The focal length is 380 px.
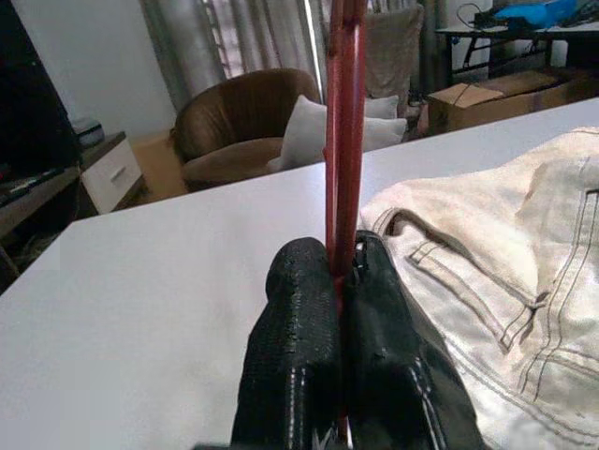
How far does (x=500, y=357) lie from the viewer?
0.657ft

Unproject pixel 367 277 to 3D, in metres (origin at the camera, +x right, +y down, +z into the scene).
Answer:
(0.012, 0.010, 0.075)

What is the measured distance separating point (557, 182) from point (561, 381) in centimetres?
15.1

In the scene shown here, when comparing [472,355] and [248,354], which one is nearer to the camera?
[248,354]

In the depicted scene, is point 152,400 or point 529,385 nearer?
point 529,385

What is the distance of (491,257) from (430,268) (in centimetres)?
4.0

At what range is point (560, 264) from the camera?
232 millimetres

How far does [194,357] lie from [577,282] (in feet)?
0.81

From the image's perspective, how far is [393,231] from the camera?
0.898ft

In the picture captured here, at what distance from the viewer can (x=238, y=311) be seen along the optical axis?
0.31 meters

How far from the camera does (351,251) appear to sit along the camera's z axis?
78 millimetres

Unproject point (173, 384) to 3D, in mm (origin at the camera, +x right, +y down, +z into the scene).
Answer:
(-88, 107, 258)

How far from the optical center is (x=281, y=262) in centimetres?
8.1

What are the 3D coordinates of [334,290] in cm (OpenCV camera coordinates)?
(0.6, 1.2, 7.4)

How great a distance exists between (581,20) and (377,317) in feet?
5.35

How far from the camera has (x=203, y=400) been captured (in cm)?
24.2

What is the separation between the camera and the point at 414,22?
117.6 centimetres

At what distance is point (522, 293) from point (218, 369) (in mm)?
198

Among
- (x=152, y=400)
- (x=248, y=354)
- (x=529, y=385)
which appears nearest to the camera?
(x=248, y=354)

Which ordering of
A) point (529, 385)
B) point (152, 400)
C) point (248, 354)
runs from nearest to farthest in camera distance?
point (248, 354), point (529, 385), point (152, 400)

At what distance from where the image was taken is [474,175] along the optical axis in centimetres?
32.9

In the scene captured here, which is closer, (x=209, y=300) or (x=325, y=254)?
(x=325, y=254)

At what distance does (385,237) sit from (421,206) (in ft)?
0.14
